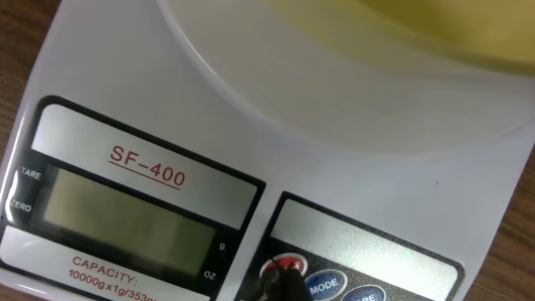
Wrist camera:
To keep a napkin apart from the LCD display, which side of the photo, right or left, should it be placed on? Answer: right
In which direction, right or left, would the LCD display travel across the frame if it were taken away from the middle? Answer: left
